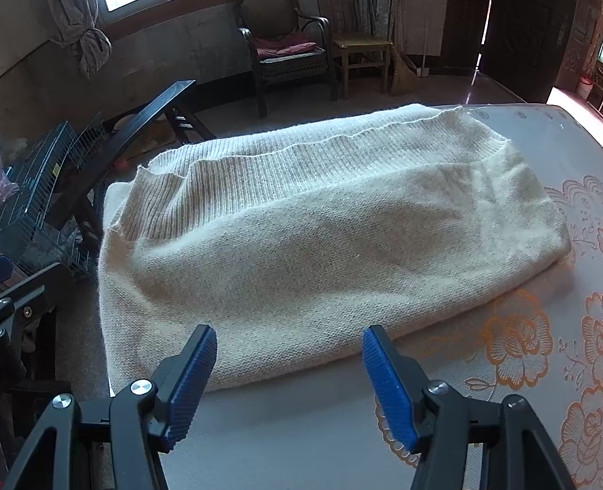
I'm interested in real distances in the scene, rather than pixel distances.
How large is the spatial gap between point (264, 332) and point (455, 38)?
3.183 meters

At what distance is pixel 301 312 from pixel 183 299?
0.091m

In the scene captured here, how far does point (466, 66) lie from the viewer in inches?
90.55

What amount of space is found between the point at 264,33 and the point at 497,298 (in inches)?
82.42

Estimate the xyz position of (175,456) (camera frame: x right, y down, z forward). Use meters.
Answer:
(-0.092, 0.157, 0.159)

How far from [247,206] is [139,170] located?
0.401ft

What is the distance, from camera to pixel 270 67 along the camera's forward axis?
1.478m

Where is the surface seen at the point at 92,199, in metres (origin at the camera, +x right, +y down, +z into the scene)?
(-1.139, -0.258, 1.271)

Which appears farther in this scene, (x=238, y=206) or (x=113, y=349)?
(x=238, y=206)

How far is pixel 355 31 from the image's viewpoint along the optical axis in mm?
1796

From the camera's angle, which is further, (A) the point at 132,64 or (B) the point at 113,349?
(A) the point at 132,64

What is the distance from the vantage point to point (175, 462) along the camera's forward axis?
0.155 meters

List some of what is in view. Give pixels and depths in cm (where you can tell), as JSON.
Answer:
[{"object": "flowered table", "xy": [601, 347]}, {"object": "cream sweater", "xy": [323, 229], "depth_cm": 21.5}]

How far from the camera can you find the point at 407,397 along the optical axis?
69mm

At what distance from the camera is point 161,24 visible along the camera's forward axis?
1363 millimetres

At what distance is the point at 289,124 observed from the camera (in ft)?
5.561

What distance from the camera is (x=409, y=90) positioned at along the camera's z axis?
1.939 metres

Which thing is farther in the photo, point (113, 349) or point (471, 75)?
point (471, 75)
